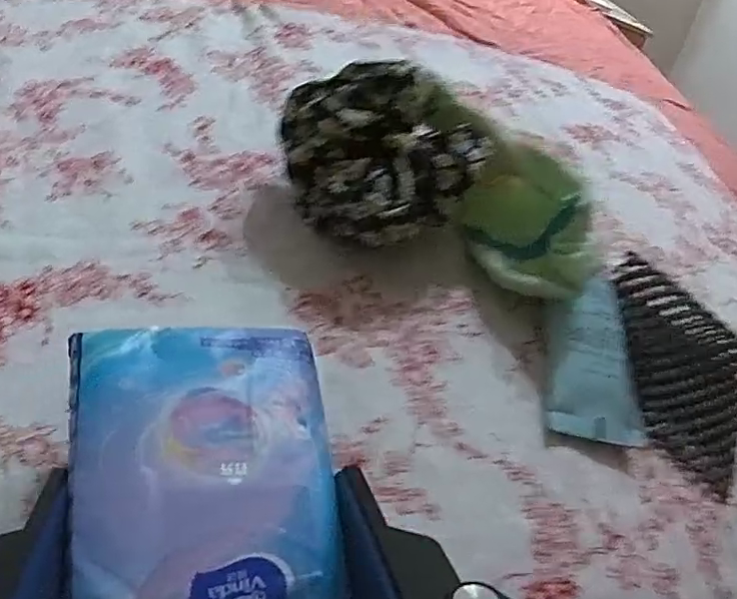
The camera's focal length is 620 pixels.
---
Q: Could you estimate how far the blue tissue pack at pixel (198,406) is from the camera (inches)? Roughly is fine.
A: The depth is 4 in.
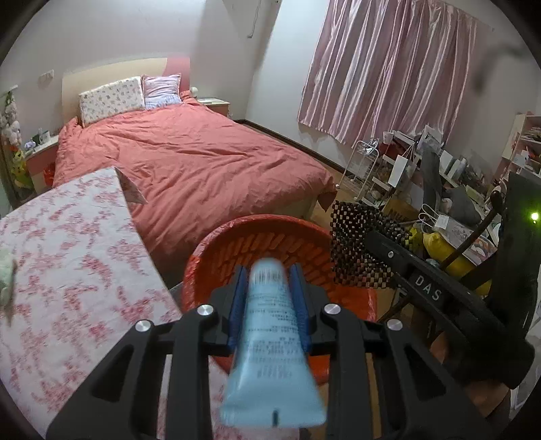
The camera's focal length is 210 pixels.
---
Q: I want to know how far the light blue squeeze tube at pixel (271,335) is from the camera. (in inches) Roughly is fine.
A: The light blue squeeze tube at pixel (271,335) sits about 3 in away.
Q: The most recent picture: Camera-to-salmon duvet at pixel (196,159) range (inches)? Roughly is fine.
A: I'd say 38 in.
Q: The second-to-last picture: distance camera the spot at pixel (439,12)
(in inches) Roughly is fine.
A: Its depth is about 53 in.
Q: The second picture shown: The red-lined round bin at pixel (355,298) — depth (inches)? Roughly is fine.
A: Its depth is about 11 in.
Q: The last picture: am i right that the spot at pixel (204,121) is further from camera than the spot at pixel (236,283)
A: Yes.
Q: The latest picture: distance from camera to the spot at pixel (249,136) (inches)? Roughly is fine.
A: That's 52 in.
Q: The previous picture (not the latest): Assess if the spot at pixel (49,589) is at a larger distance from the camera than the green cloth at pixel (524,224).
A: No.
